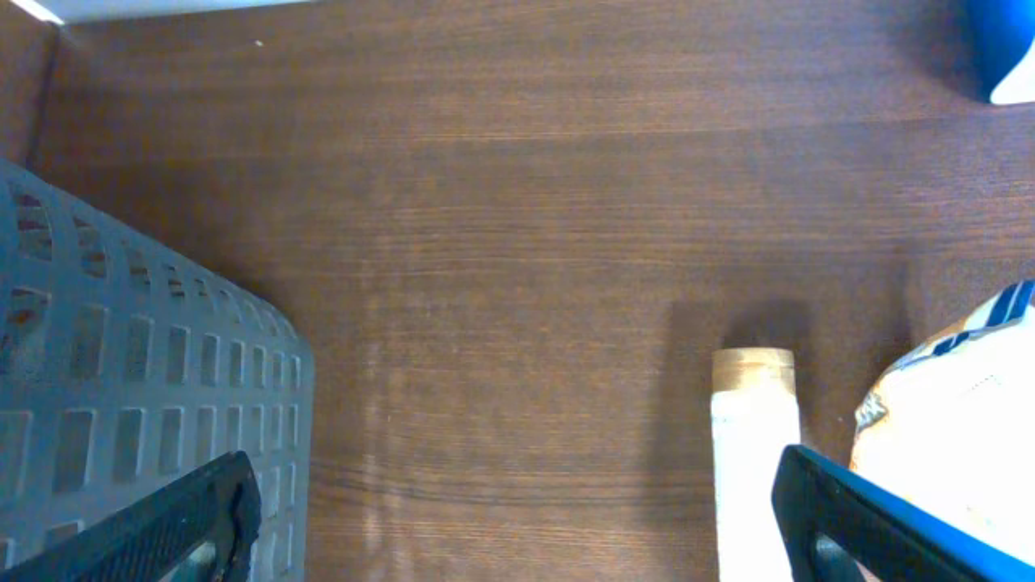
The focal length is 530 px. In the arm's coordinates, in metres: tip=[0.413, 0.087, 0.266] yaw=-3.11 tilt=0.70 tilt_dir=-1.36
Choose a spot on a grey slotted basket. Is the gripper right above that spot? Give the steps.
Grey slotted basket: pixel (156, 362)
Spot straight below the gripper: (574, 433)
Error right in the image ≈ -0.166 m
Error up in the image ≈ 0.030 m
Image right, in the arm's axes = (cos(yaw), sin(yaw)) = (cos(-3.11), sin(-3.11)) = (-1.000, -0.032)
Image up, in the arm's axes = (-sin(yaw), cos(yaw)) = (0.032, -1.000)
Move = error right × image right + error up × image up = -0.166 × (-1.000, -0.032) + 0.030 × (0.032, -1.000) = (0.167, -0.025) m
New position = tip + move = (0.413, 0.087) + (0.167, -0.025) = (0.580, 0.062) m
Distance to move = √(0.167² + (-0.025)²) = 0.169 m
Lined up (within 0.02 m)? 0.169 ≥ 0.02, so no
